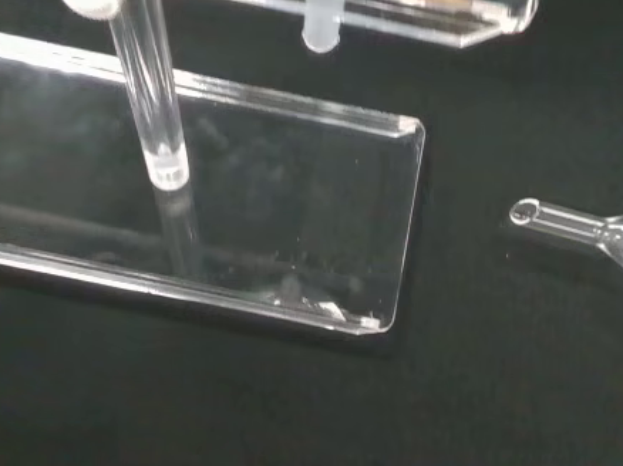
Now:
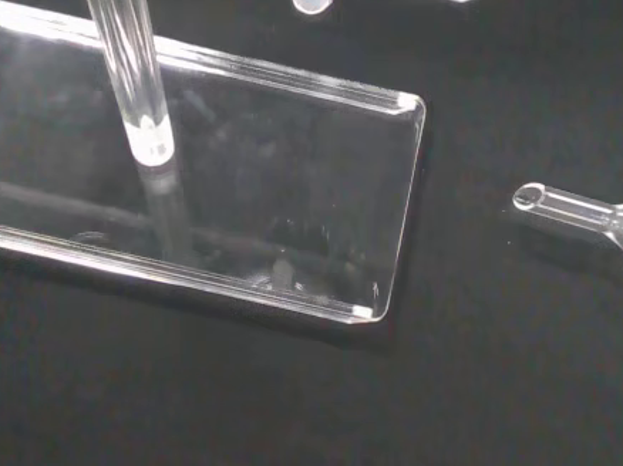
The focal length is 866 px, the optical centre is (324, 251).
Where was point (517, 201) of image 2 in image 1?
[513, 216]
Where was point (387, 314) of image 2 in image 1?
[394, 325]
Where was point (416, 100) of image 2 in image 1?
[416, 123]
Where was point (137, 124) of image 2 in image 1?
[155, 151]
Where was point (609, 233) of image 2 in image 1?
[601, 245]
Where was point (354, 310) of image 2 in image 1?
[362, 321]
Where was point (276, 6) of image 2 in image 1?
[283, 39]
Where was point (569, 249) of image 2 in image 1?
[564, 260]
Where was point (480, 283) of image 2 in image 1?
[480, 294]
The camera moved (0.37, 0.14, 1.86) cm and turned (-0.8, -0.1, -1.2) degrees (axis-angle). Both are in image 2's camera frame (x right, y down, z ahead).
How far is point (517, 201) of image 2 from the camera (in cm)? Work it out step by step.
Same point in image 1: (513, 216)
Lens distortion: small
Without the rotation = (513, 216) rotated by (0.8, 0.1, 1.2) degrees = (516, 208)
Parallax in y = 208 - 201 = 7 px, too small to triangulate
Depth ≈ 33.7 cm
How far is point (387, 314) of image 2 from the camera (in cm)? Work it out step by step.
Same point in image 1: (394, 325)
Lens distortion: small
Without the rotation = (394, 325) rotated by (0.8, 0.1, 1.2) degrees = (394, 314)
Parallax in x = 394 - 387 = 7 px, too small to triangulate
Depth ≈ 31.8 cm
